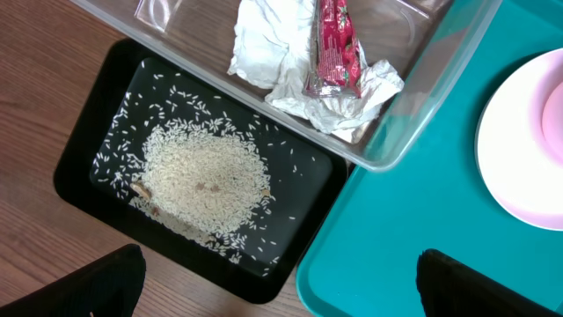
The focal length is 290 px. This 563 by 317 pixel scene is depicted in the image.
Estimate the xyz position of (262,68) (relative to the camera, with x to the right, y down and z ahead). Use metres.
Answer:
(-0.021, -0.095, 0.296)

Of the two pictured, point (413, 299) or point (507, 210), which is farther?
point (413, 299)

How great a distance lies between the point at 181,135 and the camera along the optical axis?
0.322m

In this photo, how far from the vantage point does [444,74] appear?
0.211 m

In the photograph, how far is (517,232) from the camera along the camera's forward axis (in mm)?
319

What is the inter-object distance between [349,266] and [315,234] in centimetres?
6.2

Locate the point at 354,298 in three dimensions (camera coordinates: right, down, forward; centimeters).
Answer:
(8.4, 16.4, 33.7)

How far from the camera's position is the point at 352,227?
32.7 centimetres

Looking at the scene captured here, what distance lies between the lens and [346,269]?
0.333m

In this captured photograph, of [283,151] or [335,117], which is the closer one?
[335,117]

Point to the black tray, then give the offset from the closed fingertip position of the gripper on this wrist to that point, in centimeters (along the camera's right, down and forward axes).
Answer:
(97, 140), offset (-21.2, -5.5, 22.9)

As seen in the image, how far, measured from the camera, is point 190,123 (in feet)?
1.051

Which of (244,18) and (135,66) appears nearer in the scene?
(244,18)

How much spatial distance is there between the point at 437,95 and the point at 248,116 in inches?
7.34

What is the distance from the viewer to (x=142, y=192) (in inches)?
13.15

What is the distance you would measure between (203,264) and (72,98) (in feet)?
0.805

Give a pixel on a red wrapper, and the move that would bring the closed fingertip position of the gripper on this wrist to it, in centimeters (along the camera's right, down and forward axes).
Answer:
(333, 44), offset (4.7, -13.9, 16.5)

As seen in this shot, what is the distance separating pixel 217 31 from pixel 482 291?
315 mm

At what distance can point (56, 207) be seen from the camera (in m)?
0.345
